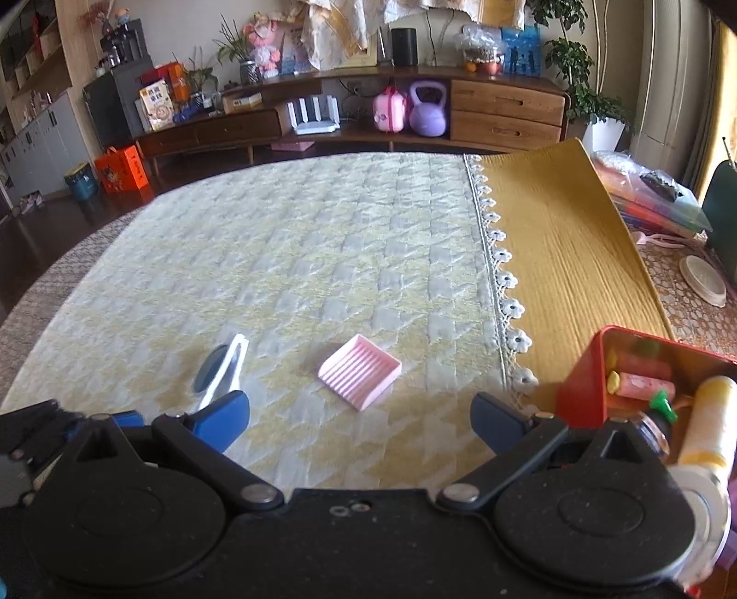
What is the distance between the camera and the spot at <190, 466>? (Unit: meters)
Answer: The distance between the lens and the spot at <190, 466> is 0.063 m.
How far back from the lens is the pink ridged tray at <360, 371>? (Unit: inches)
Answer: The pink ridged tray at <360, 371> appears at a camera distance of 9.2 in.
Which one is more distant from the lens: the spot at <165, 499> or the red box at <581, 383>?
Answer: Depth comparison of the spot at <165, 499> and the red box at <581, 383>: the farther is the red box at <581, 383>.
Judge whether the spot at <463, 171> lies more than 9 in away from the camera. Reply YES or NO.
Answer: YES
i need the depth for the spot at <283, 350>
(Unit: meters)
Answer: Relative to the camera, the spot at <283, 350> sits at a depth of 0.257 m.
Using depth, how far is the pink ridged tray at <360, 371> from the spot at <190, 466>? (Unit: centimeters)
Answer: The distance separating the pink ridged tray at <360, 371> and the spot at <190, 466> is roughly 17.4 cm.
